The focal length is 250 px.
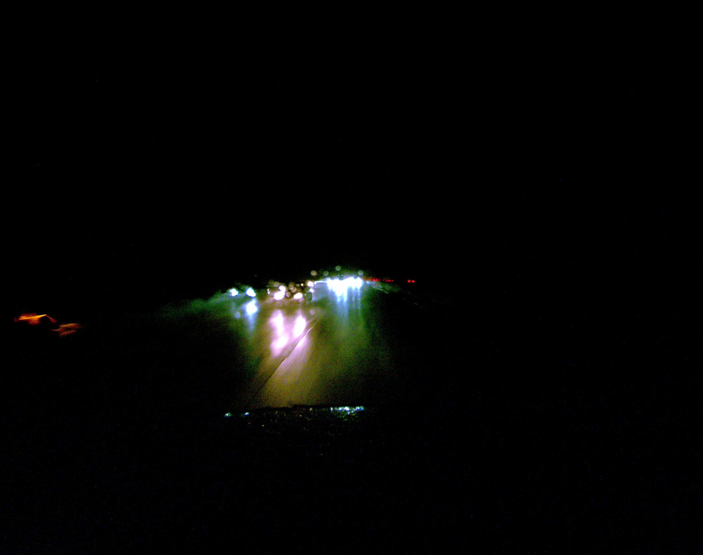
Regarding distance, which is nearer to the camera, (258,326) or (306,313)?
(258,326)

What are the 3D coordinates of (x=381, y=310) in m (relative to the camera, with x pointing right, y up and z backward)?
(1.39, -1.48, -12.13)

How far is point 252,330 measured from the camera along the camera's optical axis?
8.37 m

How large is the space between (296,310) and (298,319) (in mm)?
3705

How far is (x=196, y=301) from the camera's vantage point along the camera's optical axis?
72.2 feet

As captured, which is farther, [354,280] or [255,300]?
[354,280]

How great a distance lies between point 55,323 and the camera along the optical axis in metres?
5.05

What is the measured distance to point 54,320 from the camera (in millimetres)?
4999

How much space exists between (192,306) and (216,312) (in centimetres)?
582

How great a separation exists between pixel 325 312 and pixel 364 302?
4.72m

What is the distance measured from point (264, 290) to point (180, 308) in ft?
24.8

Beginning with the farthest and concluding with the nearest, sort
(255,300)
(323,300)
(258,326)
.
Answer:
(255,300) > (323,300) > (258,326)

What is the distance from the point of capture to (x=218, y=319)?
10.9m

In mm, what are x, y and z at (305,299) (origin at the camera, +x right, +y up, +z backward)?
(-2858, -1135, -14968)

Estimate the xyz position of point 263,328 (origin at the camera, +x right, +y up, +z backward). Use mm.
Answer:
(-3132, -1698, -8669)

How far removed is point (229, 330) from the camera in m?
8.59

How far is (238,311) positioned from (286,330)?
275 inches

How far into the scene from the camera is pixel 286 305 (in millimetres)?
14262

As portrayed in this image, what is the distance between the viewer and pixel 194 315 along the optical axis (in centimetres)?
1258

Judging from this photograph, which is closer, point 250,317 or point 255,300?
point 250,317

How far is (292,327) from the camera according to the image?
8.69 metres

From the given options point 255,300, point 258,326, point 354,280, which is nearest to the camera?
point 258,326

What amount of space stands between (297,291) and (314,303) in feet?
8.17
